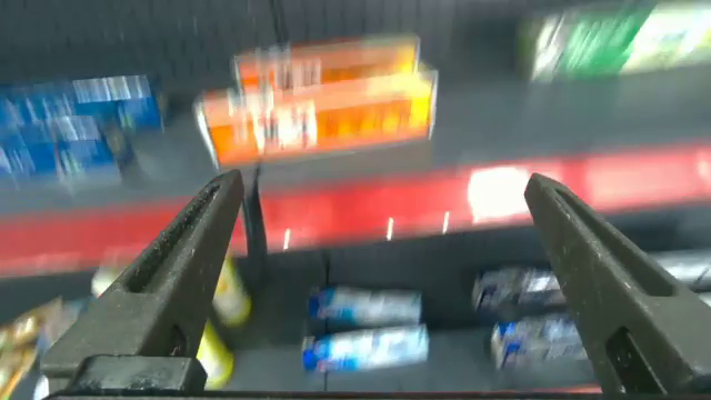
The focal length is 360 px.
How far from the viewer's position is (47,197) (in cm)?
28.6

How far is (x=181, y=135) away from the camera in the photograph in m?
0.351

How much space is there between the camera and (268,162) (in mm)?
296

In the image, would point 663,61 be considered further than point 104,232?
Yes

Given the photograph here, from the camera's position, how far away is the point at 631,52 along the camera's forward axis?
15.06 inches

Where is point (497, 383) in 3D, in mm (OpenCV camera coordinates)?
(215, 272, 548)

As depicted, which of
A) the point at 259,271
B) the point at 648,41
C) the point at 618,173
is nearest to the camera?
the point at 618,173

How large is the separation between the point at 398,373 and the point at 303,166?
0.425 m

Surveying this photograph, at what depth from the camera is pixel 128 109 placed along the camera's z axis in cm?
35.7

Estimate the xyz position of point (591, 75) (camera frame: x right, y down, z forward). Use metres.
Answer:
(0.242, -0.133, 0.368)

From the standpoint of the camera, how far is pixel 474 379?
0.557 metres

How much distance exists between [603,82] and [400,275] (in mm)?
470

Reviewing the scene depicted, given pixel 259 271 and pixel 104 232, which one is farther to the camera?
pixel 259 271

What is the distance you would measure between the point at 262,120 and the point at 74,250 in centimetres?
17.7

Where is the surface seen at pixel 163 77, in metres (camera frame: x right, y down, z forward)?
(-0.252, -0.168, 0.475)

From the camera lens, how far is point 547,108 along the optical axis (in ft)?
1.063

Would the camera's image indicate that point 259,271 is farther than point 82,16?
Yes

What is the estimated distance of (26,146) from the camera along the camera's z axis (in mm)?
293

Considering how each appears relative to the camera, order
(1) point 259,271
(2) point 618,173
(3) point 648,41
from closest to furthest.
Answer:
1. (2) point 618,173
2. (3) point 648,41
3. (1) point 259,271

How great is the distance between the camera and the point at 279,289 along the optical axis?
0.699 meters

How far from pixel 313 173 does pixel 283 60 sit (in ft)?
0.482

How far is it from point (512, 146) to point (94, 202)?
324 mm

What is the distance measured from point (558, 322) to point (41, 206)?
25.82 inches
